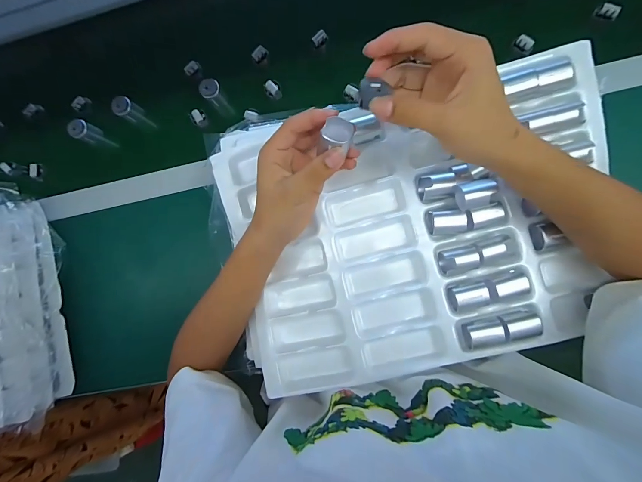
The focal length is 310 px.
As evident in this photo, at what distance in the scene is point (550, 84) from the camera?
1.148 feet

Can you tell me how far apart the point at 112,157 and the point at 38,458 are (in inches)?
22.58

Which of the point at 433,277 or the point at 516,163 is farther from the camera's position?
the point at 433,277

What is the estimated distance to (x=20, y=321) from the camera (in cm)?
46.3

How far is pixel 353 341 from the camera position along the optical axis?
37.0 cm

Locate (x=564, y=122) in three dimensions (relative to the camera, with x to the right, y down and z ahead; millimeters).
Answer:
(273, -133, 351)

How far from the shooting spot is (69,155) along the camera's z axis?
1.872 ft

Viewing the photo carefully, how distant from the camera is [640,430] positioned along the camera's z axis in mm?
224

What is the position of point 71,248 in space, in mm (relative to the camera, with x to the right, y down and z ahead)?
(-419, 12, 526)

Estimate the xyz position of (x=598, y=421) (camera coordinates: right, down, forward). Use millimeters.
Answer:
(213, 139, 241)

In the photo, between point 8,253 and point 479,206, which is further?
point 8,253

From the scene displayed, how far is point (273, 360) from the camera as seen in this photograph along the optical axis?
0.391 m

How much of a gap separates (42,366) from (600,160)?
0.807 m

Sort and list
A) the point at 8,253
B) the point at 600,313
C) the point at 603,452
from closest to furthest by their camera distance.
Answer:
the point at 603,452 → the point at 600,313 → the point at 8,253

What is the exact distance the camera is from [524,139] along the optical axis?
26.0 cm

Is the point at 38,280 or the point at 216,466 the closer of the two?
the point at 216,466

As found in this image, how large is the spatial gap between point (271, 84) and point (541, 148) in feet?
1.270

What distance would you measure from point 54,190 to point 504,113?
0.697 meters

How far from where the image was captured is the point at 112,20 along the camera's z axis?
0.591 m

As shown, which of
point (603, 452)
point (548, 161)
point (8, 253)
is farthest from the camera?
point (8, 253)

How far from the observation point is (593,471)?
207mm

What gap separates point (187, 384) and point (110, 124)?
532 mm

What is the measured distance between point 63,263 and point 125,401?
39.7 centimetres
